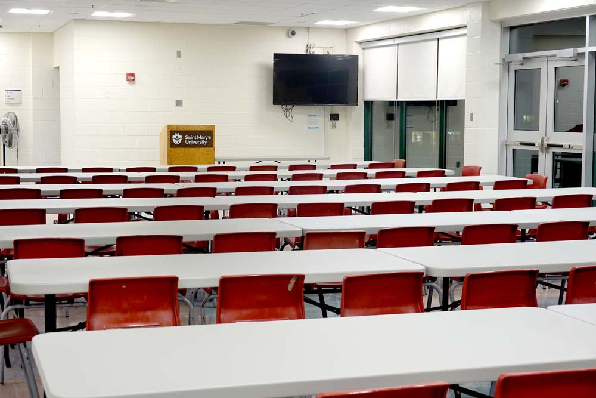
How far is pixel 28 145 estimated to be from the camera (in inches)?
649

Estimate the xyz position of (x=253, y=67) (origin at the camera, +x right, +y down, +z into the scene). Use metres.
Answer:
(-0.89, -2.65, 15.88)

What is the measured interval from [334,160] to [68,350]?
14.6m

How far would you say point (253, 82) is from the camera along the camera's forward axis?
52.2 feet

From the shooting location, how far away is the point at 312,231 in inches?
196

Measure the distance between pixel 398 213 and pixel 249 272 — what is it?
287 cm

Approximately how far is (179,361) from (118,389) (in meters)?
0.28

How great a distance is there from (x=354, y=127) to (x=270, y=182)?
7.85 meters

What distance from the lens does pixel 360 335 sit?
2619 millimetres

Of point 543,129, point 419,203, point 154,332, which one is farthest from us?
point 543,129

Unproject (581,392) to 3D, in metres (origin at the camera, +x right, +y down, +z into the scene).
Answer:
(0.78, 0.54, 2.18)

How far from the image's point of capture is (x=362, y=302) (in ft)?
11.5

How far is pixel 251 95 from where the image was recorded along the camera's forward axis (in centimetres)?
1595

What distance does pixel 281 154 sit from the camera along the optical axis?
16.0m

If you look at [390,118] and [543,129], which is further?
[390,118]

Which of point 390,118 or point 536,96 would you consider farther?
point 390,118

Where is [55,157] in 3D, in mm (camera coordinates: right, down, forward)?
(-5129, -871, 16734)

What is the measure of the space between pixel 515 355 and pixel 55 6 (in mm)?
11726

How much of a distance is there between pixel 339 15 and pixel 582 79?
4.77 meters

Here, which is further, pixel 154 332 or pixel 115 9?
pixel 115 9

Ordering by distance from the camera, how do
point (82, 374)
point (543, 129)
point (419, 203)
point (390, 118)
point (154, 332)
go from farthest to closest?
point (390, 118), point (543, 129), point (419, 203), point (154, 332), point (82, 374)

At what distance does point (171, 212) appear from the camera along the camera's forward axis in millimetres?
6281

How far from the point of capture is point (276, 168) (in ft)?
36.9
